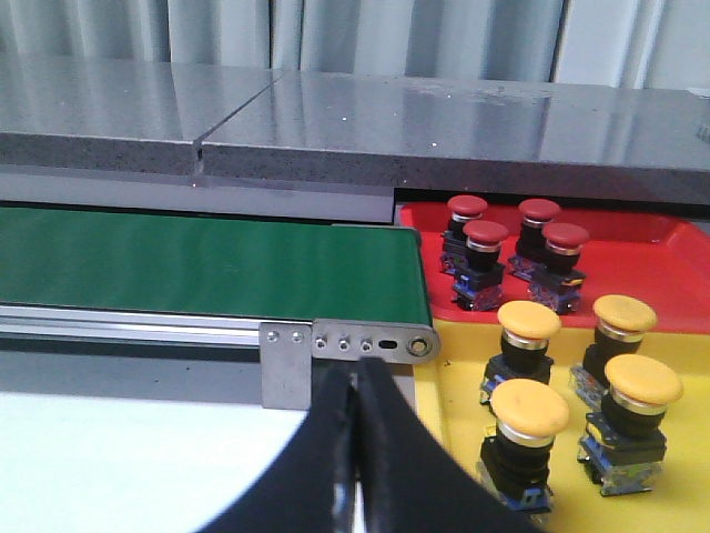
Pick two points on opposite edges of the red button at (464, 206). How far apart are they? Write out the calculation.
Real size ≈ 3.5 cm
Endpoints: (448, 206), (486, 206)
Size in the image = 486 - 448 = 38 px
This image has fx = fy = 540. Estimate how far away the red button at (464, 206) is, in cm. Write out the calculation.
Depth = focal length × real size / size in the image = 540 × 3.5 / 38 = 49.7 cm
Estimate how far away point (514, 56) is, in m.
1.22
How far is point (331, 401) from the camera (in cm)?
9.3
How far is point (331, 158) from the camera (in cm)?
60.7
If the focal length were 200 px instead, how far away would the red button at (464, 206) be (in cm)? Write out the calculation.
Depth = focal length × real size / size in the image = 200 × 3.5 / 38 = 18.4 cm
